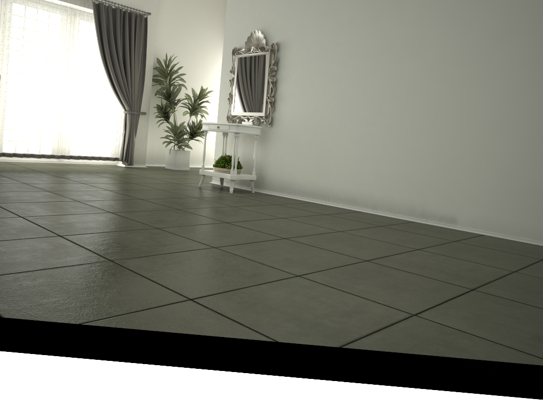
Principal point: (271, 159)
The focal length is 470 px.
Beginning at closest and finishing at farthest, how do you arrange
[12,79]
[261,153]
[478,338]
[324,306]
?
[478,338], [324,306], [261,153], [12,79]

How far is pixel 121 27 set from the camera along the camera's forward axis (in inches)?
300

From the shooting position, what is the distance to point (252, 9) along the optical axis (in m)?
6.01

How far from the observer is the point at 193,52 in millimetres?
9310

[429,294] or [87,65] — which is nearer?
[429,294]

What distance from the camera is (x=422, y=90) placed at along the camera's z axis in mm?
4367

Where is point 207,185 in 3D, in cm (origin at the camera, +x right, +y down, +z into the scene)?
(-83, 34, 610)

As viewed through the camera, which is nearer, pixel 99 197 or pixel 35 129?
pixel 99 197

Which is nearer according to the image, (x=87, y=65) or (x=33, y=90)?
(x=33, y=90)

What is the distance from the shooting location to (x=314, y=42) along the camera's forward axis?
17.3ft

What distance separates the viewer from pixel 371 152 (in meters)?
4.72

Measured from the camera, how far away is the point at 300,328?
61.1 inches

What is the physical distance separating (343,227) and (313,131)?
1.78 m

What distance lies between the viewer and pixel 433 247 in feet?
10.3

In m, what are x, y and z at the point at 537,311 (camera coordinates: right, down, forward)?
(1.11, 0.64, 1.96)

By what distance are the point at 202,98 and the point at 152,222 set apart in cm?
571

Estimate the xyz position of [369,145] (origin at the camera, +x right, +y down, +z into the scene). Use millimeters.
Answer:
(995, -140, 4735)

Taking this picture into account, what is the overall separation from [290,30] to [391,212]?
2.46 meters

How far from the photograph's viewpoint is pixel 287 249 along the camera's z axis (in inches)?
107

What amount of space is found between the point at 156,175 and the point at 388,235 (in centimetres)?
424

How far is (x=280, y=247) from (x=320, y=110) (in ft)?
8.88

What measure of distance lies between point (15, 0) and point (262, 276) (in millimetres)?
6429

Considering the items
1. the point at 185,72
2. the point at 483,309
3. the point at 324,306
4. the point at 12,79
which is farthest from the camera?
the point at 185,72
